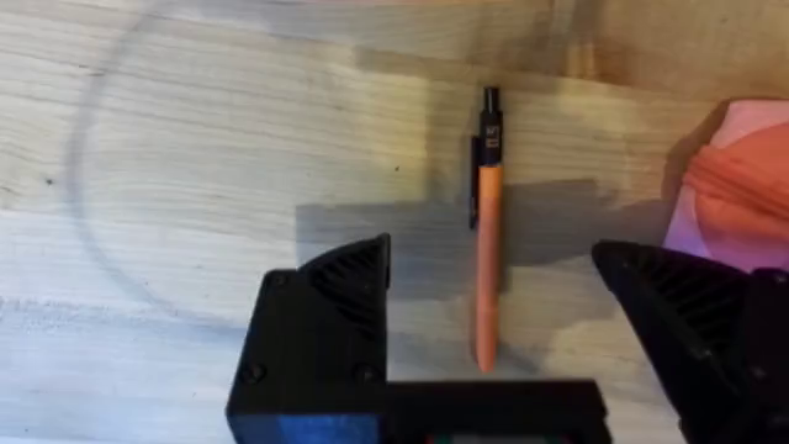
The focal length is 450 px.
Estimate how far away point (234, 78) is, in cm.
19.5
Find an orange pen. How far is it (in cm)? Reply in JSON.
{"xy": [486, 143], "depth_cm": 19.8}
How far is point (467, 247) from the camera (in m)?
0.22
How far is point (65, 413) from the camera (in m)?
0.25
